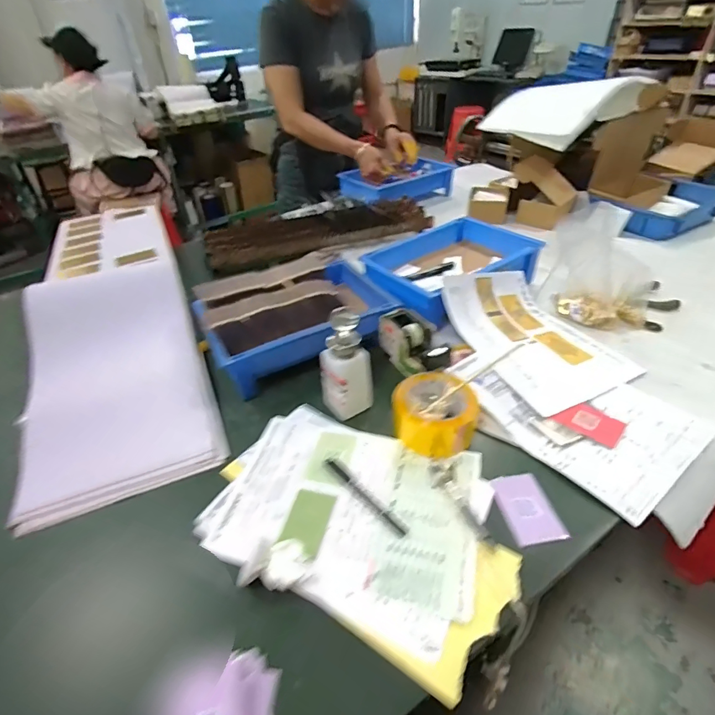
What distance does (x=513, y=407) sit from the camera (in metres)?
0.602

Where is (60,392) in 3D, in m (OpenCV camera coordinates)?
(-0.460, 0.054, 0.640)

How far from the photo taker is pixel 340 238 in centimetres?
109.6

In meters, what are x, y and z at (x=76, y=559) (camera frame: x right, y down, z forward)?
(-0.366, 0.263, 0.536)

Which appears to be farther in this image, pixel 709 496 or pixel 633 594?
pixel 633 594

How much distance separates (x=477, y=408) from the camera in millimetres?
558

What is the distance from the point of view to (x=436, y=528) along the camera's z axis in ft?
1.579

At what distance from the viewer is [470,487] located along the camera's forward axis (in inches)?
20.28

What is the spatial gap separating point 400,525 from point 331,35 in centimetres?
126.7

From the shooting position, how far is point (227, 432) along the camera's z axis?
1.988 ft

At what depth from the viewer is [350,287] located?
0.819m

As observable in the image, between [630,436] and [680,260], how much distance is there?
556 mm

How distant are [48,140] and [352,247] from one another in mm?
2075

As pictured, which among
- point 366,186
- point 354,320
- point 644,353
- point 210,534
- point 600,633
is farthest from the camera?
point 366,186

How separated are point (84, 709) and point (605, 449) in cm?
76.4

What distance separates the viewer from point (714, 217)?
3.415ft

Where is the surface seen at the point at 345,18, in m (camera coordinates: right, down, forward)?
(-0.034, -0.939, 1.181)

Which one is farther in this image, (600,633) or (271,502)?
(600,633)

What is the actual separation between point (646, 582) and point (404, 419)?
3.230 feet

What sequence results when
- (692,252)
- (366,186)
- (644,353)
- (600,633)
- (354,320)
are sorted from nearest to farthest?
(354,320)
(644,353)
(692,252)
(600,633)
(366,186)

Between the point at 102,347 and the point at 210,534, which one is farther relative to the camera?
the point at 102,347

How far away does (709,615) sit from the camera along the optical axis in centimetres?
104.9

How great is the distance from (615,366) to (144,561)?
762 millimetres
